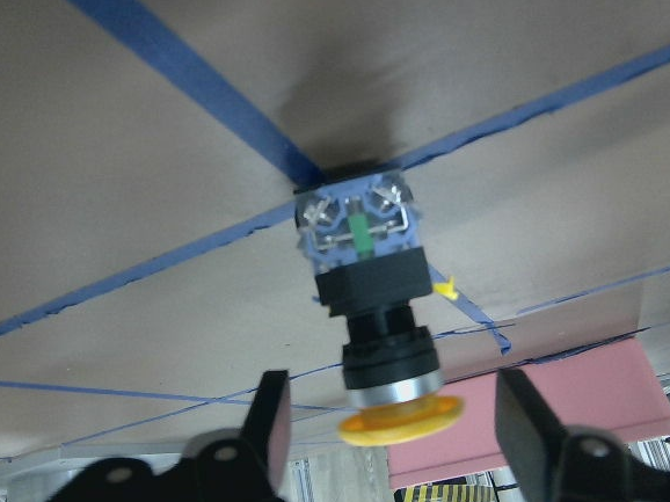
> Is it more than 30 cm from the camera to point <267, 453>? Return a boolean.
False
> What distance is point <663, 413> from the camera at?
52.6 cm.
> Ranking point <71, 218> and point <555, 57> by distance from the camera, which comes out farther?
Point <71, 218>.
> Is point <405, 5> more than 20 cm from where the picture was taken? Return a boolean.
False
> Give me the range from the camera to point <62, 165>.
14.2 cm.
> I want to know how far point <234, 161> is from the camera.
15.3 cm.
